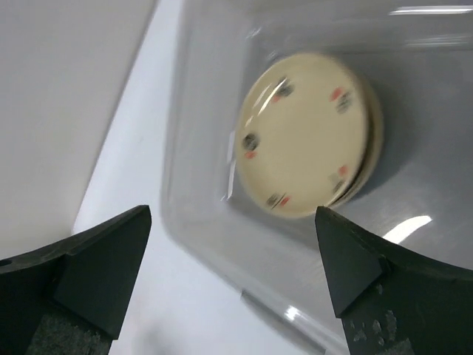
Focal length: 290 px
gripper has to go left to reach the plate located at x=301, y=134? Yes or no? No
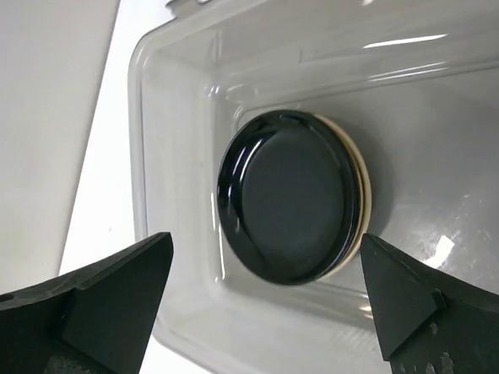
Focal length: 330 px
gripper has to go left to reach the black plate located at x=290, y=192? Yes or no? No
